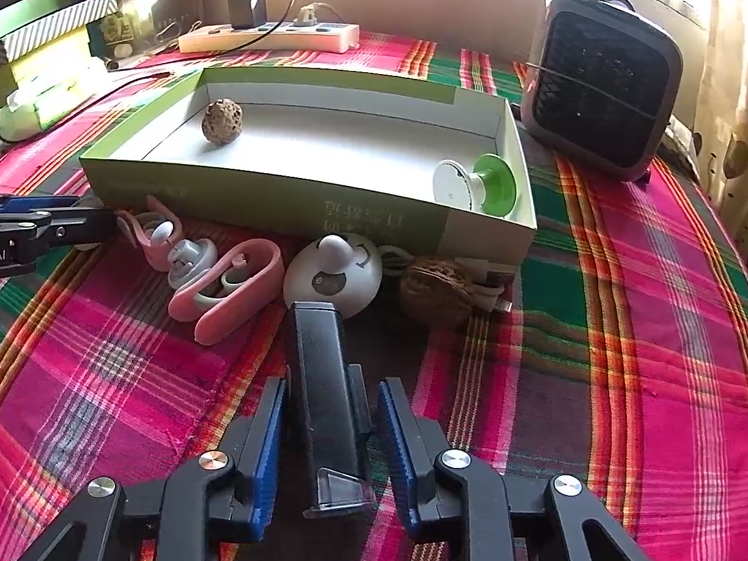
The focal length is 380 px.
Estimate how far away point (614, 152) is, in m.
0.20
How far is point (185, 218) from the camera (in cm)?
18.8
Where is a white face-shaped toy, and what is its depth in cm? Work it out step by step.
Location: (340, 271)
Endpoints: (290, 263), (380, 282)
Size in the image = sqrt((380 - 290)**2 + (282 - 263)**2) = 92 px
Real size ~ 3.6 cm
Distance = focal length * real size / size in the image = 380 * 3.6 / 92 = 14.9 cm
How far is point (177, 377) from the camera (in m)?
0.13
